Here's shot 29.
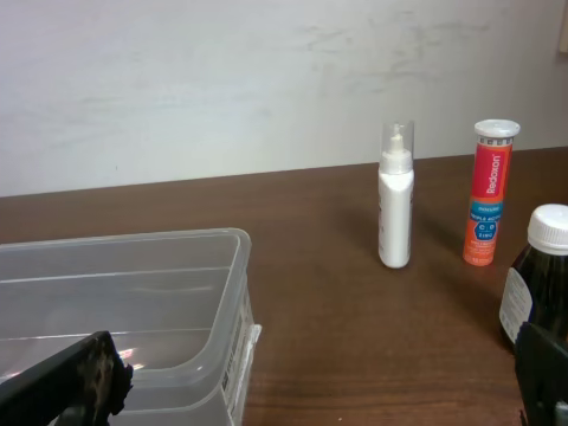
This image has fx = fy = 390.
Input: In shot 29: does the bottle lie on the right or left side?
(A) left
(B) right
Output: B
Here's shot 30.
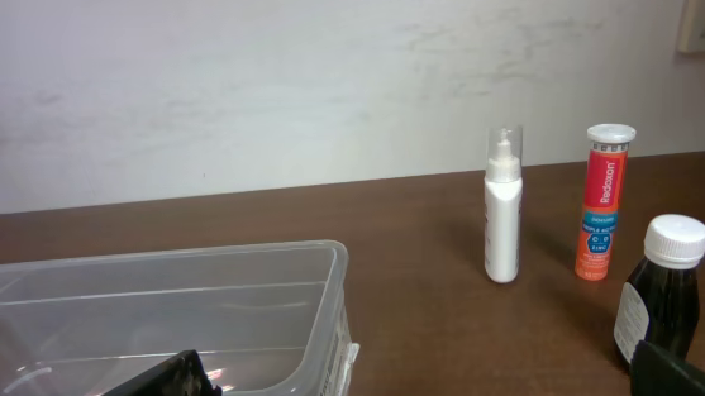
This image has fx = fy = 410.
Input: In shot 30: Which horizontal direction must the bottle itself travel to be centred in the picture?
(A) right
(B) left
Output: B
